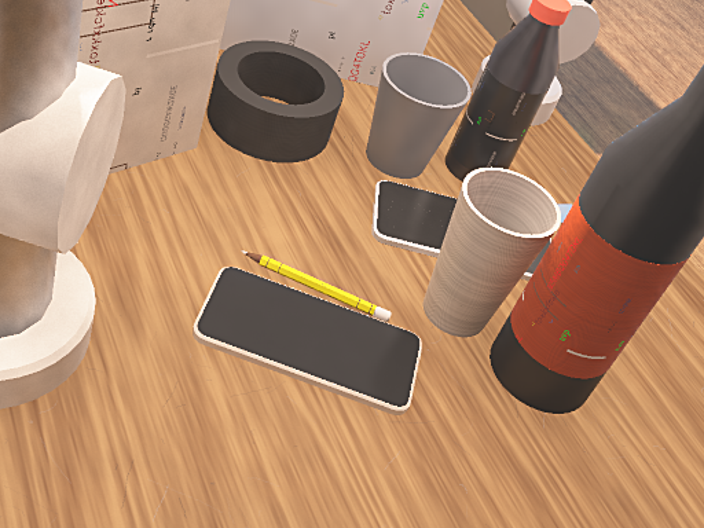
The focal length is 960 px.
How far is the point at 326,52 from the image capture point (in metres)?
0.890

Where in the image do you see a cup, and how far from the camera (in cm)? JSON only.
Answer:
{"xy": [487, 249], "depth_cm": 63.9}

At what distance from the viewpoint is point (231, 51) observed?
80.3cm

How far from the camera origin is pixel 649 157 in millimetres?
553

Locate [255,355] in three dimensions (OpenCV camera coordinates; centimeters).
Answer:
(-6.4, 6.0, 63.0)

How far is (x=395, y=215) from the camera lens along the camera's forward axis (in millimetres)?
773

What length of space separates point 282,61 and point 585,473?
421mm

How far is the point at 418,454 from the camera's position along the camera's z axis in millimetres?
622

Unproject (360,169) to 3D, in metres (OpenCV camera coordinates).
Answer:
(0.008, -0.081, 0.817)

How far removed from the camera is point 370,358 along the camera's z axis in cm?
65.7

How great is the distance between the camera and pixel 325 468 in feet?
1.949

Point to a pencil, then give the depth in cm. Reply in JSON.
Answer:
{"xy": [321, 286], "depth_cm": 69.4}

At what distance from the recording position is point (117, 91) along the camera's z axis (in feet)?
1.614
